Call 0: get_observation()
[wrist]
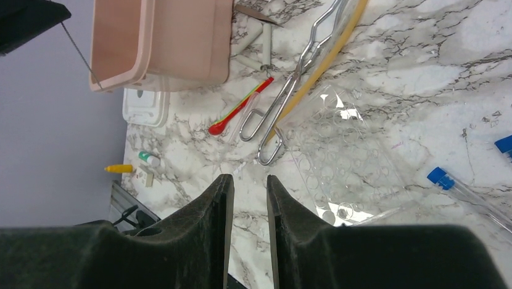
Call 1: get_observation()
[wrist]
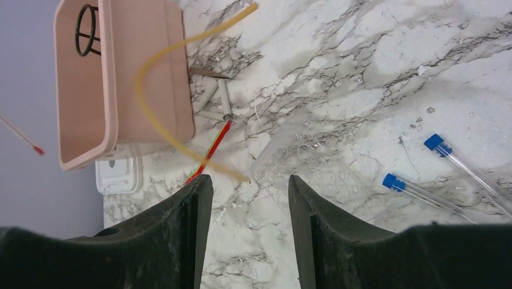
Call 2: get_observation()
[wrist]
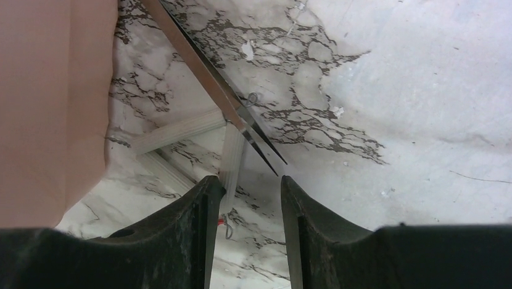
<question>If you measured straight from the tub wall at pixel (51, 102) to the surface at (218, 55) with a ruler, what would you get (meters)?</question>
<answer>Best guess: 0.076 meters.</answer>
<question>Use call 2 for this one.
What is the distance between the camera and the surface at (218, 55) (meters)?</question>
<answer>Looks like 0.139 meters.</answer>
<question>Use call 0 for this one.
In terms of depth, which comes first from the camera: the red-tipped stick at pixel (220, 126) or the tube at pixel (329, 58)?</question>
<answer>Closer: the tube</answer>
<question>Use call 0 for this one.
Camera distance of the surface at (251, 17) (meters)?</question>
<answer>About 0.384 meters.</answer>
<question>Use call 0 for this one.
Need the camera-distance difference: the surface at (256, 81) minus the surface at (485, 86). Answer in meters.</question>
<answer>Close to 0.172 meters.</answer>
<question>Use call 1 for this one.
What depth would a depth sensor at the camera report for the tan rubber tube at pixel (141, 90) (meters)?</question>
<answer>0.367 meters from the camera.</answer>
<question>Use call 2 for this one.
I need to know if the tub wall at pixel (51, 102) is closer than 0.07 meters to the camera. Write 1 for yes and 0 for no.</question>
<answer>0</answer>
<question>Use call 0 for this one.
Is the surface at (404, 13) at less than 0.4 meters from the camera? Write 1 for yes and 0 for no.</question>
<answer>1</answer>
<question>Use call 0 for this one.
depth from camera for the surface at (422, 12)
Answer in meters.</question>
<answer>0.232 meters, roughly.</answer>
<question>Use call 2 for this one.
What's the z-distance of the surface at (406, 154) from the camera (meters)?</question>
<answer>0.138 meters or so.</answer>
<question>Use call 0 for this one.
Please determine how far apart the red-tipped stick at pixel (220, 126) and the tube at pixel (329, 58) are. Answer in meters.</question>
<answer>Straight line: 0.194 meters.</answer>
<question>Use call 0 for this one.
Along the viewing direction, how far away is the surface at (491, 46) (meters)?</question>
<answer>0.198 meters.</answer>
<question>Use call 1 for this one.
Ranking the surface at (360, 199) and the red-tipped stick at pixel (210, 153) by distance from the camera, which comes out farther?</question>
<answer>The farther one is the red-tipped stick at pixel (210, 153).</answer>
